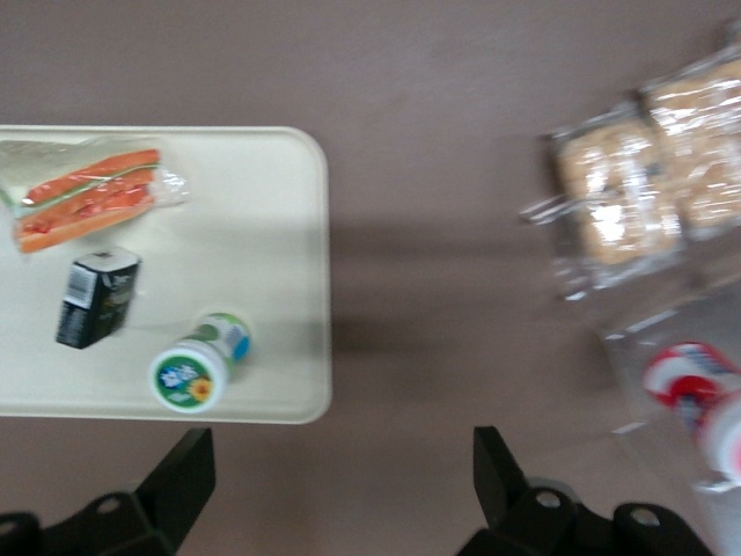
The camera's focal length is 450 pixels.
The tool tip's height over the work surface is 24.3cm.
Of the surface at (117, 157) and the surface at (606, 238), the surface at (117, 157) is lower.
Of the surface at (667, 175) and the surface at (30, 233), the surface at (30, 233) is higher.
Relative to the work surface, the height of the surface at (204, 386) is 8.4cm.
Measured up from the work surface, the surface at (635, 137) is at 4.2cm.
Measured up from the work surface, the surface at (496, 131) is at 0.0cm.
